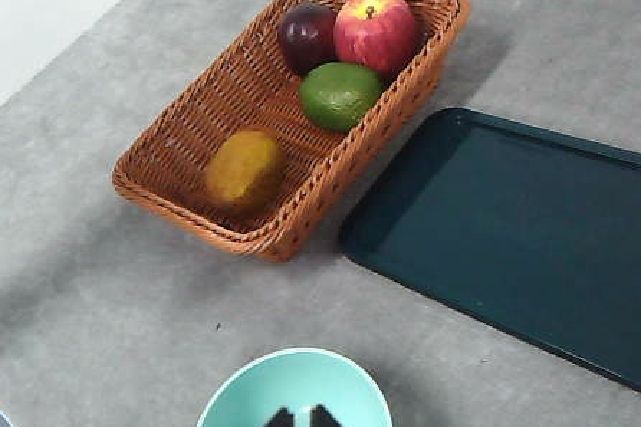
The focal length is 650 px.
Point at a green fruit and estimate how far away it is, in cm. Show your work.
Position in the image: (341, 94)
Edge pixels: (312, 122), (361, 64)
Size in pixels = sqrt((361 - 312)^2 + (122 - 64)^2) = 76 px
Real size ≈ 6.0 cm
Depth = focal length * real size / size in pixels = 650 * 6.0 / 76 = 51.3 cm
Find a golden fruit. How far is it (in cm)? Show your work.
Position in the image: (246, 168)
Edge pixels: (219, 205), (274, 135)
Size in pixels = sqrt((274 - 219)^2 + (205 - 135)^2) = 89 px
Real size ≈ 7.2 cm
Depth = focal length * real size / size in pixels = 650 * 7.2 / 89 = 52.6 cm
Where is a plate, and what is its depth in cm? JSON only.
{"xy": [546, 237], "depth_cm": 44.1}
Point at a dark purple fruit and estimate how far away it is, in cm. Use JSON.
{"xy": [305, 35], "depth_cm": 55.4}
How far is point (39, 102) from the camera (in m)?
0.77
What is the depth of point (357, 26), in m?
0.52
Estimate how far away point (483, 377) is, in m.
0.41
